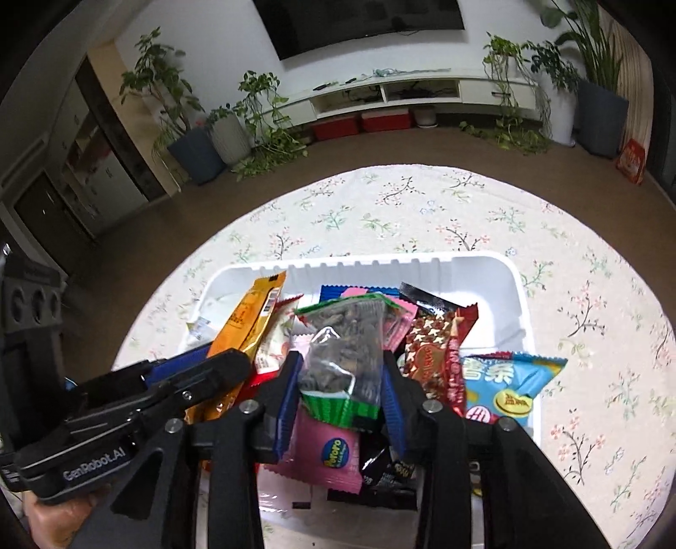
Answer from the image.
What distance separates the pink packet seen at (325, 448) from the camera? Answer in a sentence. It's 0.3 feet away.
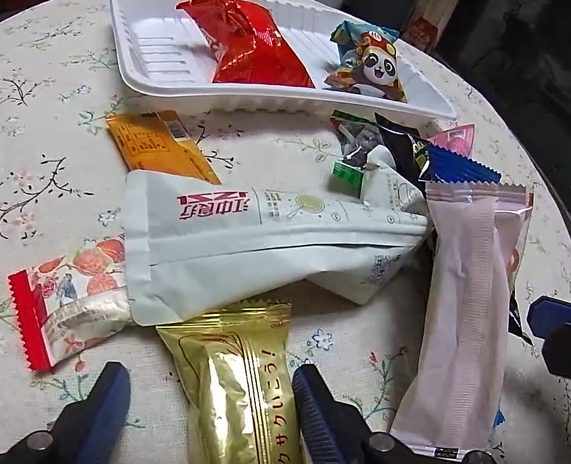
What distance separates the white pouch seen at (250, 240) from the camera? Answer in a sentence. It's 0.4 feet away.
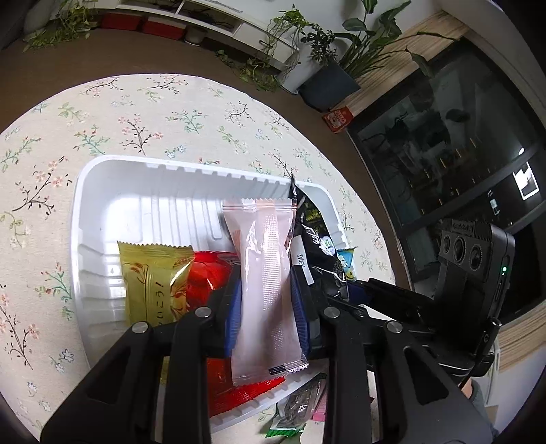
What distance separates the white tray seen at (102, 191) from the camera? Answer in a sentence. It's 0.4 feet away.
